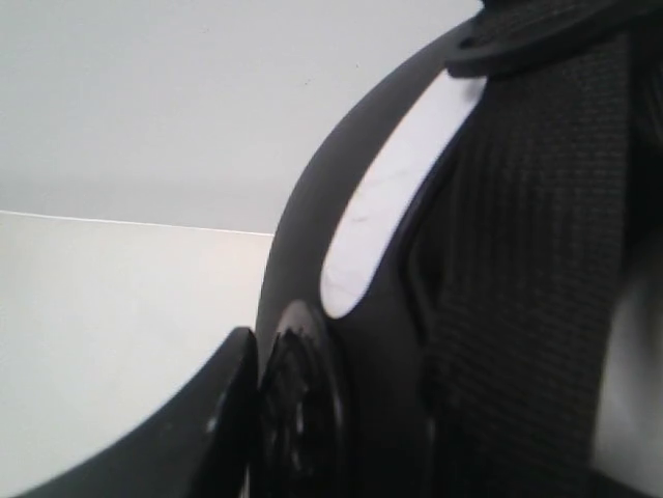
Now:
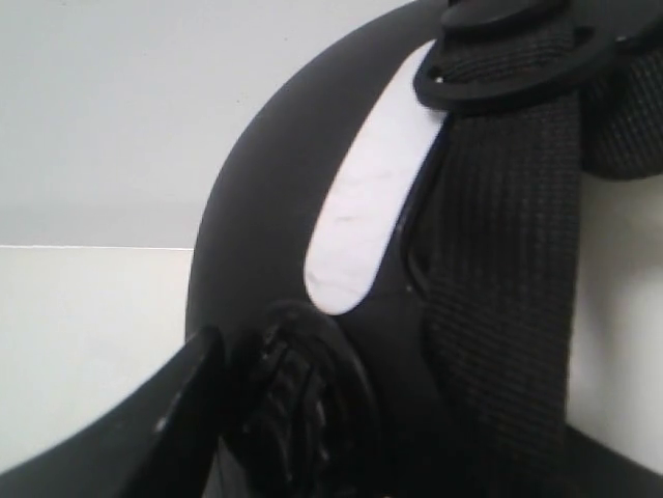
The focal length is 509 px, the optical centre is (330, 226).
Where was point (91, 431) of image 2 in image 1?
on the gripper
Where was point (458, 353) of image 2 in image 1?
on the gripper
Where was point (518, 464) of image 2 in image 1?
on the gripper
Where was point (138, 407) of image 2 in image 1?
on the gripper
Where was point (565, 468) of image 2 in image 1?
on the gripper
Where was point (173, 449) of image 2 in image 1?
on the gripper
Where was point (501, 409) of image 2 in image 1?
on the gripper
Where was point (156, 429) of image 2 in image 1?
on the gripper
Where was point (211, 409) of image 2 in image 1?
on the gripper
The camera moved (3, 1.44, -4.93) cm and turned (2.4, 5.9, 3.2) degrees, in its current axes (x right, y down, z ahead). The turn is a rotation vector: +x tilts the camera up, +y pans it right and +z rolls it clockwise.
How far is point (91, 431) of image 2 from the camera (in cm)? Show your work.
In image 1: it moves with the camera, so can't triangulate
Depth by eye ≈ 7.5 cm
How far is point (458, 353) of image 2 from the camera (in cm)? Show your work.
In image 1: it moves with the camera, so can't triangulate
Depth by eye ≈ 7.5 cm
